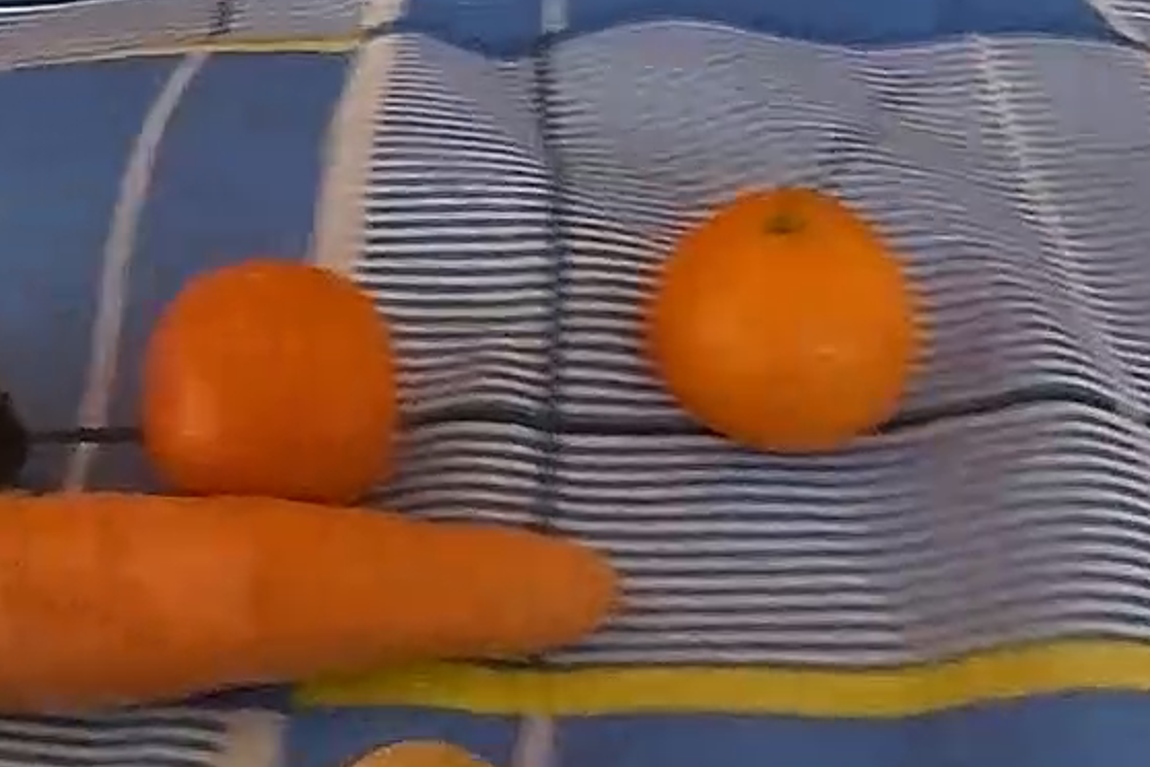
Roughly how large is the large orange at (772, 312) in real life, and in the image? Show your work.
Physical size ≈ 3.8 cm
Opposite edges: (699, 224), (871, 430)
Size in the image = √((871 - 699)² + (430 - 224)²) = 268 px
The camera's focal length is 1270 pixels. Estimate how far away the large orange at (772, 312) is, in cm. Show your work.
Distance = focal length · physical size / size in the image = 1270 · 3.8 / 268 = 18.0 cm
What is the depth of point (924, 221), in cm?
20.3
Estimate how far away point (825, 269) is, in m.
0.164
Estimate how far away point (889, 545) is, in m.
0.167
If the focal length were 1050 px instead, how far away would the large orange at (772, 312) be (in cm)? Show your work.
Distance = focal length · physical size / size in the image = 1050 · 3.8 / 268 = 14.9 cm
